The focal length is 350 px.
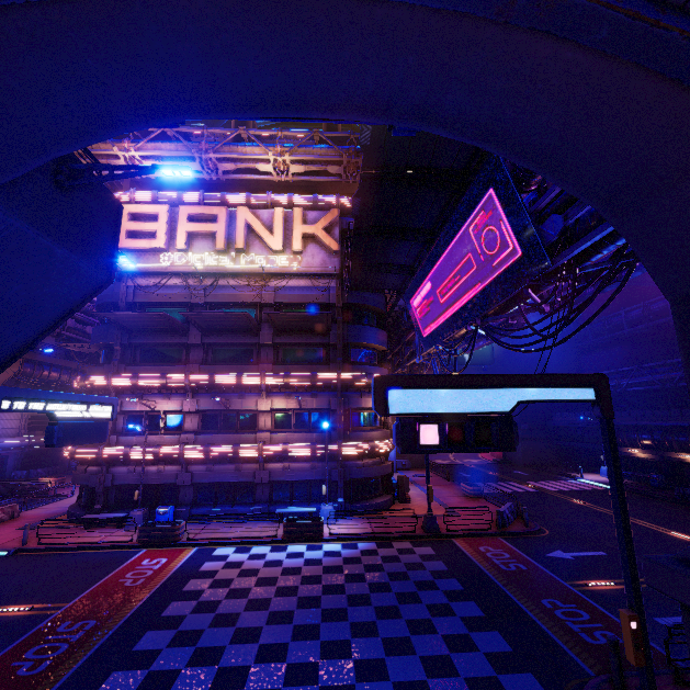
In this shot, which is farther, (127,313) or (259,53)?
(127,313)

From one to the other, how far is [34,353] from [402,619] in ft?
132

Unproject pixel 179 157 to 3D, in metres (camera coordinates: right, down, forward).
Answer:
(-11.55, -13.09, 24.64)

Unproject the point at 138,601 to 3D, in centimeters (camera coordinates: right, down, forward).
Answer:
(-762, 950, 1302)

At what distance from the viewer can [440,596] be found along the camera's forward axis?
13.0 meters

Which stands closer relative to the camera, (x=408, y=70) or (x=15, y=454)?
(x=408, y=70)

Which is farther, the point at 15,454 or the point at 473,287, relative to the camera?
the point at 15,454

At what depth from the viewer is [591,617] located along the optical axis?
11.5 meters

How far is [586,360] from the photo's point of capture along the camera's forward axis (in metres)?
44.2

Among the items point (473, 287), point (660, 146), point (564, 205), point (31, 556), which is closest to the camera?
point (660, 146)

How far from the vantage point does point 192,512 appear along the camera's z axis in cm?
2269

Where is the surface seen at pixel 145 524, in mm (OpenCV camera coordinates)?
(-10831, 9779, 19134)

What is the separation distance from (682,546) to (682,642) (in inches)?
503

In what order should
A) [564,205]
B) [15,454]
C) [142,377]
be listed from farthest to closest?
[15,454] > [142,377] > [564,205]

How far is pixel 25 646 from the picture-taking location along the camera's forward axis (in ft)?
34.5

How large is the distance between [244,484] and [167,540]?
5758 millimetres

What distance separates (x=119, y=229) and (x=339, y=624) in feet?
47.8

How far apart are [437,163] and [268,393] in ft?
57.7

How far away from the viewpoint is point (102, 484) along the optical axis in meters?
22.5

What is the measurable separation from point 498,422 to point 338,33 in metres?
7.43

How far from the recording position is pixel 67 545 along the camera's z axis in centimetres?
1849

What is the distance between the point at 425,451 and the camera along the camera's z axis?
7.35 m

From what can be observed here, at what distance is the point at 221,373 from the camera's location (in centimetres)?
2458
